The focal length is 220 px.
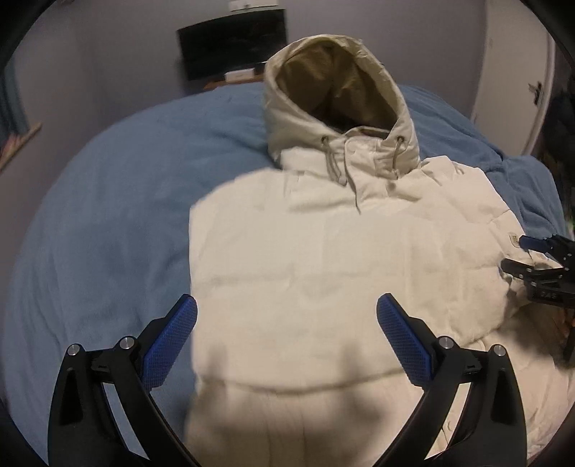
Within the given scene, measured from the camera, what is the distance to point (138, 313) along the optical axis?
21.2 cm

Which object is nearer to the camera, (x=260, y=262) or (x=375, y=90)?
(x=260, y=262)

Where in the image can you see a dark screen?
[233, 46]

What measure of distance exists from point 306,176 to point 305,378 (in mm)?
273

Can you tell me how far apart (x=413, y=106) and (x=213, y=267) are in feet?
2.460

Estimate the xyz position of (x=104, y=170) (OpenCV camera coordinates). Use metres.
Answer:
(-0.507, -0.177, 0.435)

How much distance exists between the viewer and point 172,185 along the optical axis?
36.3 centimetres

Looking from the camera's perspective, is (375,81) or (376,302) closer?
(376,302)

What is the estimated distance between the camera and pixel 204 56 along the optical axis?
105.3 centimetres

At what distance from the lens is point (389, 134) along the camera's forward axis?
11.92 inches

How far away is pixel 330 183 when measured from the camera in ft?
1.063

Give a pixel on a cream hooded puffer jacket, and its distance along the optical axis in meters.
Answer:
(323, 251), 0.223 meters

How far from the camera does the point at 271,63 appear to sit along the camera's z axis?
0.292m

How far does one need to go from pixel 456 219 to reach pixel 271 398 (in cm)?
31.9

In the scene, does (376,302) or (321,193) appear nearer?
(376,302)

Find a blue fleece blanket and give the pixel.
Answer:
[107, 215]

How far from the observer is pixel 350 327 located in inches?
6.72

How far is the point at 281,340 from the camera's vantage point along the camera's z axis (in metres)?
0.171

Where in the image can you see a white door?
[510, 72]

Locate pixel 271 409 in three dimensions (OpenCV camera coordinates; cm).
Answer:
(-1.3, 14.4, 14.0)

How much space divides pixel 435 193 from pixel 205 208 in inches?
14.37
